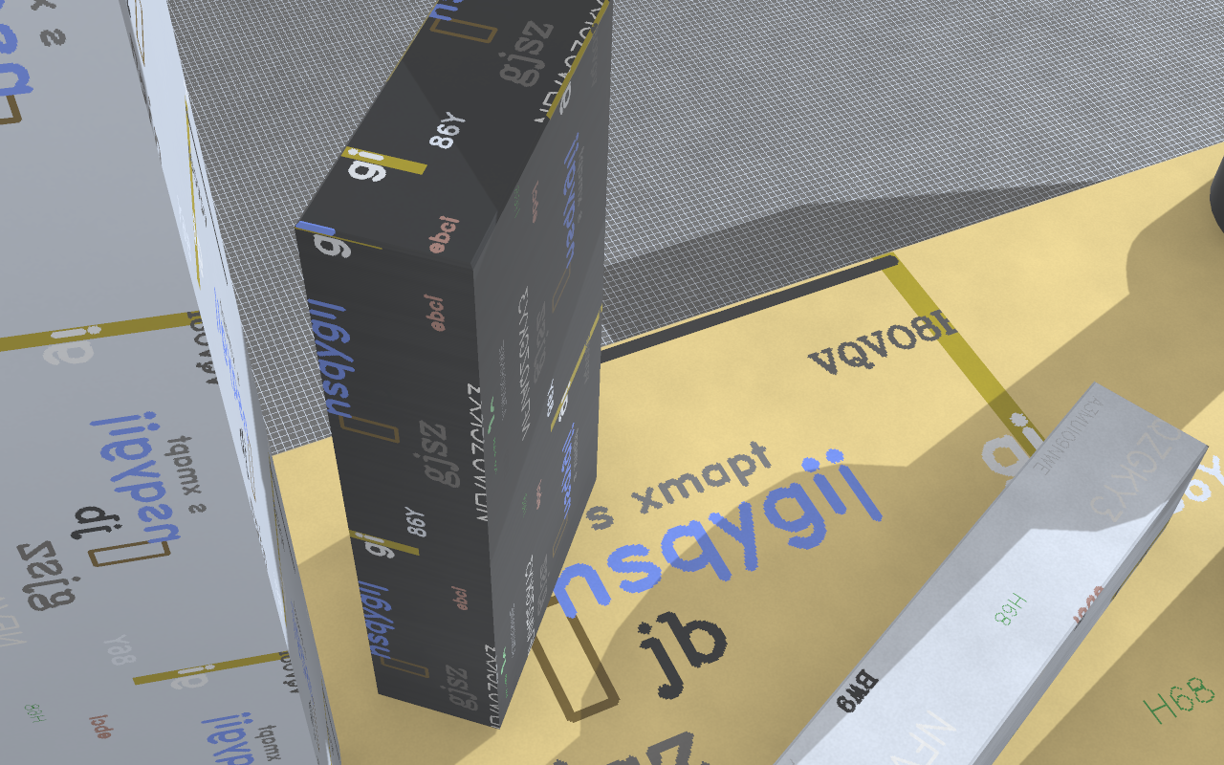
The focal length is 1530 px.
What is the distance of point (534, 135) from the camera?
31.1cm

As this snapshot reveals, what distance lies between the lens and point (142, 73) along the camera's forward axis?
0.186 m

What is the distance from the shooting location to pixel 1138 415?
45.2cm

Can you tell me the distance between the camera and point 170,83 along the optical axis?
0.220 m

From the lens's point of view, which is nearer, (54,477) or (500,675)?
(54,477)

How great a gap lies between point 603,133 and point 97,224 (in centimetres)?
19.0

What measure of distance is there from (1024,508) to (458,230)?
0.209 m

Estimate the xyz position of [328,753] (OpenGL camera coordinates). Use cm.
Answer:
(-6.7, -8.8, -36.4)

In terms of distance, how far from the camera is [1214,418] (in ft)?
1.669

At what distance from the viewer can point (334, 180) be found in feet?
0.987

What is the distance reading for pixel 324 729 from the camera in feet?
1.191

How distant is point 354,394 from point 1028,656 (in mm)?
191

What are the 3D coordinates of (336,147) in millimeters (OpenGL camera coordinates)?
(-339, 289, -1881)

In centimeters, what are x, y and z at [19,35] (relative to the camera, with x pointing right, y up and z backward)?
(-6.7, 3.9, -17.3)

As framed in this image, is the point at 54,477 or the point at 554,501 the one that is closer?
the point at 54,477

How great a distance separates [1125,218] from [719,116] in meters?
1.399

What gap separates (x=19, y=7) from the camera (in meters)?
0.170

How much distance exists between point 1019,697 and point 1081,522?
0.199ft

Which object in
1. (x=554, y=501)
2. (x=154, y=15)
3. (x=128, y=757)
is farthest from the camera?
(x=554, y=501)

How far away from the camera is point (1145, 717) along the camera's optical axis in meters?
0.436

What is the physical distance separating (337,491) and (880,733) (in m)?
0.189

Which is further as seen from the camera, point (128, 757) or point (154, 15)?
point (128, 757)

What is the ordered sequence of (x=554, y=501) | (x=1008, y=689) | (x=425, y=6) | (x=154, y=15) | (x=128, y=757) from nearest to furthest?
(x=154, y=15) → (x=128, y=757) → (x=1008, y=689) → (x=554, y=501) → (x=425, y=6)
